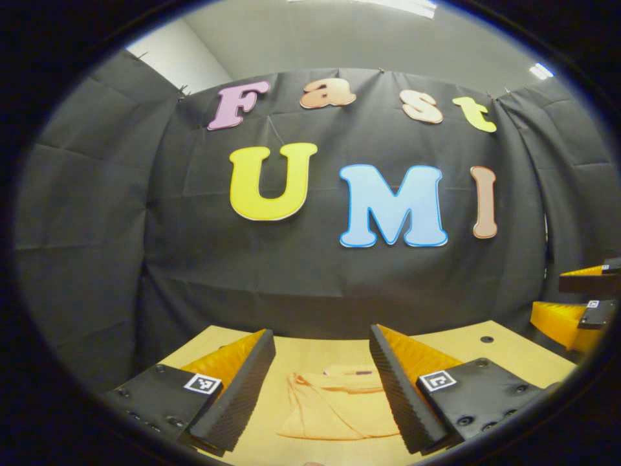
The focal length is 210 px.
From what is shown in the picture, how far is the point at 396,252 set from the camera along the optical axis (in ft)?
2.10

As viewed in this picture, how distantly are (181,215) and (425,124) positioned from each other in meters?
1.12

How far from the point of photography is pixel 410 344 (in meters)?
0.10

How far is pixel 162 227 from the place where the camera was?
75.8cm

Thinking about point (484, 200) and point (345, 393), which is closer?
point (345, 393)

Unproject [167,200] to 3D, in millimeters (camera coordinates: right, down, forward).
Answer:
(-652, -168, 767)

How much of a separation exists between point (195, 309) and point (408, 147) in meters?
1.13

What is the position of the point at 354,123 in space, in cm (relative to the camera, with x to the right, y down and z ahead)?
(16.5, -48.2, 68.8)

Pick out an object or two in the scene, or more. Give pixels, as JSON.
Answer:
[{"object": "wooden table", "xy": [489, 353]}, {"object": "pale orange shirt", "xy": [334, 404]}]

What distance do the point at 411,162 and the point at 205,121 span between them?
969 millimetres

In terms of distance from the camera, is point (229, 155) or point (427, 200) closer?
point (427, 200)

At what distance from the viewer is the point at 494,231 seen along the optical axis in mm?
589

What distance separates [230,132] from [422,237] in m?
0.91

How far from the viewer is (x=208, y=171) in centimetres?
76.1

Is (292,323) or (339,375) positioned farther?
(292,323)

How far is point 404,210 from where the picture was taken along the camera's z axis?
0.65 m

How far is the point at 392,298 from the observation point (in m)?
0.63

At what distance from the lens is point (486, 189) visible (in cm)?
59.8
